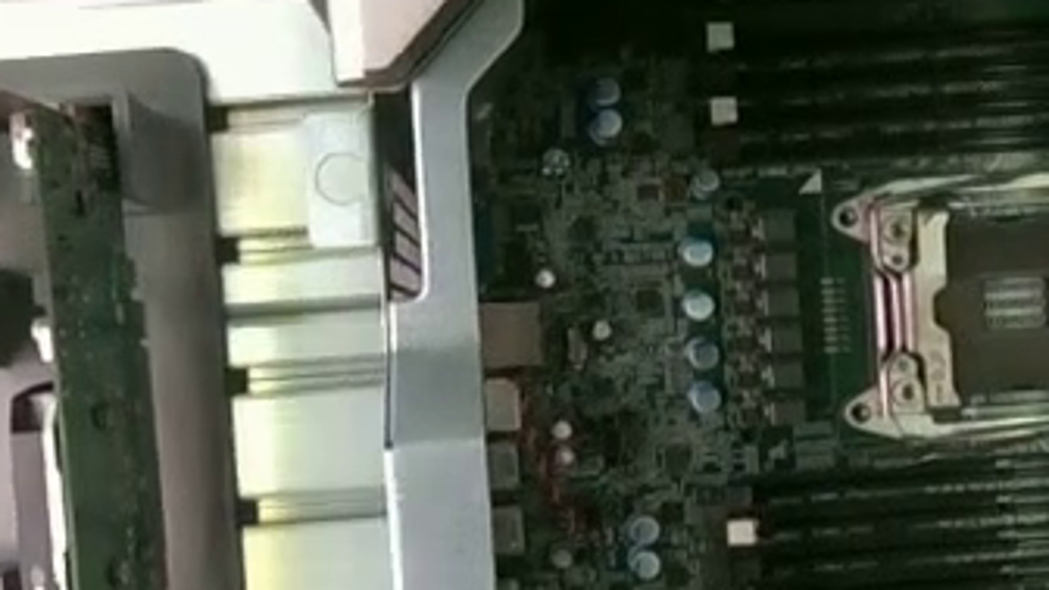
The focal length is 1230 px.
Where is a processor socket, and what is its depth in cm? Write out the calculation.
Pixel: (1013, 282)
Edges: (1006, 180), (1022, 432)
Span in pixels = sqrt((1022 - 1006)^2 + (432 - 180)^2) = 253 px
Actual span: about 7.3 cm
Distance from the camera = focal length * actual span / span in pixels = 1230 * 7.3 / 253 = 35.5 cm
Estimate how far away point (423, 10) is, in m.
0.205
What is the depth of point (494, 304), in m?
0.324
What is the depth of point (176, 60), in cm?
36.5
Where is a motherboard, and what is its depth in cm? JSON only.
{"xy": [994, 376], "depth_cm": 35.2}
